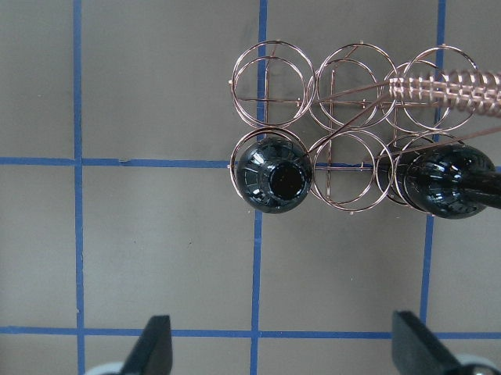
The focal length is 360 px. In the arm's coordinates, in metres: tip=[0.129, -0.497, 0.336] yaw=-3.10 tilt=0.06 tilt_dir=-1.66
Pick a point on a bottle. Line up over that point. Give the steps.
Bottle: pixel (274, 168)
Going straight down, the gripper lands at: (260, 221)
Error right in the picture ≈ 0.004 m
Error up in the picture ≈ 0.068 m
Picture right, in the arm's axes = (cos(yaw), sin(yaw)) = (cos(-3.10), sin(-3.10)) = (-0.999, -0.042)
Picture up, in the arm's axes = (-sin(yaw), cos(yaw)) = (0.042, -0.999)
Move = error right × picture right + error up × picture up = 0.004 × (-0.999, -0.042) + 0.068 × (0.042, -0.999) = (-0.001, -0.068) m
Target = tip + move = (0.129, -0.497) + (-0.001, -0.068) = (0.128, -0.565) m
Distance to move = √((-0.001)² + (-0.068)²) = 0.068 m
Lined up before the move (within 0.02 m)? 0.068 ≥ 0.02, so no
